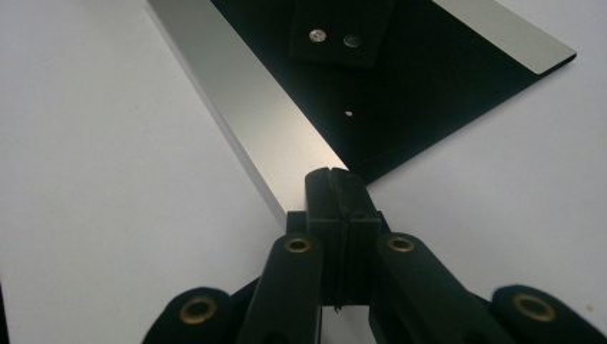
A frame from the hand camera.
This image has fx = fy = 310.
Prompt: At which pixel can you see a silver strip, and how far away, in inches?
Response: (244,101), 4.9 inches

Prompt: Under 11 inches from the camera, pixel (135,50)? Answer yes or no.
Response: yes

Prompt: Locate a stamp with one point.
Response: not in the image

Prompt: Distance of pixel (196,131) from the lens in inches?
Response: roughly 5.2 inches

